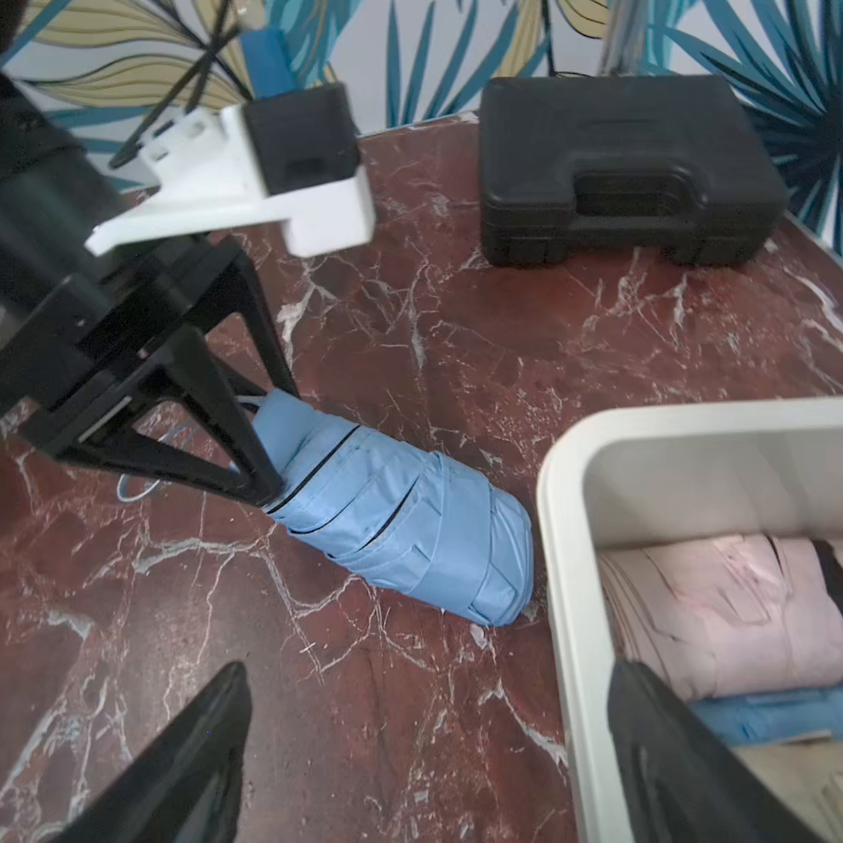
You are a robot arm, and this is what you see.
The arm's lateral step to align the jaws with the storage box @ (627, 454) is 7 cm right.
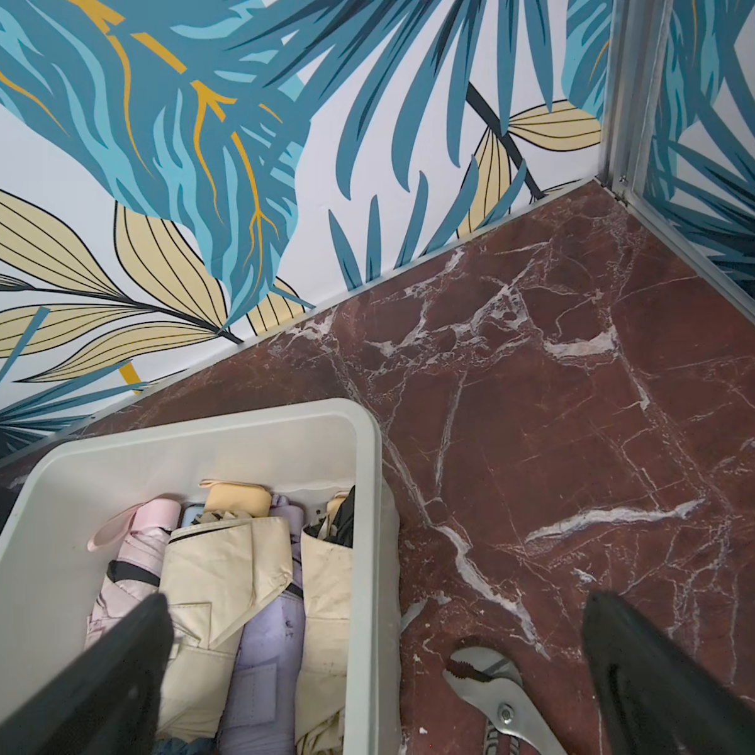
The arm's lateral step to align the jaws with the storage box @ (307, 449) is 6 cm left.
